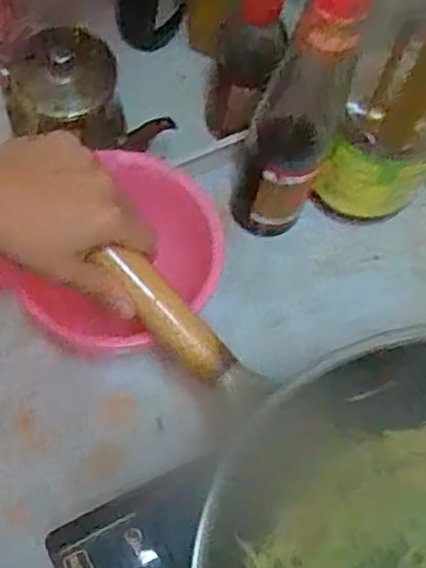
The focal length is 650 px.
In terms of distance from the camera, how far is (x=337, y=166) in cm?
53.6

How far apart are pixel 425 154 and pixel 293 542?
29.8cm

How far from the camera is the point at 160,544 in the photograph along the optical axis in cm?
42.5

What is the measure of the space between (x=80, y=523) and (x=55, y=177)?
0.239 meters

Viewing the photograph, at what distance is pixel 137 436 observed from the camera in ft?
1.717

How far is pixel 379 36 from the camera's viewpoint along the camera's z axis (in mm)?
485

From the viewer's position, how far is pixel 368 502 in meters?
0.439

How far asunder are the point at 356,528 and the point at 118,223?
25.3cm

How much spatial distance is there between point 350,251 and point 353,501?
0.239m

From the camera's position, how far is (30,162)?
13.49 inches

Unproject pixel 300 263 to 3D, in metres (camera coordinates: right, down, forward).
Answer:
(0.074, -0.015, 0.601)

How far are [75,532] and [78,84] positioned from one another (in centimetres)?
32.8

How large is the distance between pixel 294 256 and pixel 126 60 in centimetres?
26.4

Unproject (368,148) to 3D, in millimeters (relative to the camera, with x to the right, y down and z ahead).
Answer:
(110, -95, 520)

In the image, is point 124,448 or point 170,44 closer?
point 124,448

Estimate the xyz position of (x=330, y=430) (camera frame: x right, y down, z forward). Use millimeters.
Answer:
(78, 100, 448)

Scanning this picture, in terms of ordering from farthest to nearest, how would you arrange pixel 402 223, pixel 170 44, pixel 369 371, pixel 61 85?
1. pixel 170 44
2. pixel 402 223
3. pixel 61 85
4. pixel 369 371

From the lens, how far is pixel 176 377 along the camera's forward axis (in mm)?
533

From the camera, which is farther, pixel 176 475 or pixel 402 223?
pixel 402 223

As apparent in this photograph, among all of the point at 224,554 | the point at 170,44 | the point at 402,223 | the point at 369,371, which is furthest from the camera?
the point at 170,44

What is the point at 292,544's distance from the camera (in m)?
0.421

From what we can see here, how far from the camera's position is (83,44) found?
19.73 inches

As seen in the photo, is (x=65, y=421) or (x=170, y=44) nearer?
(x=65, y=421)
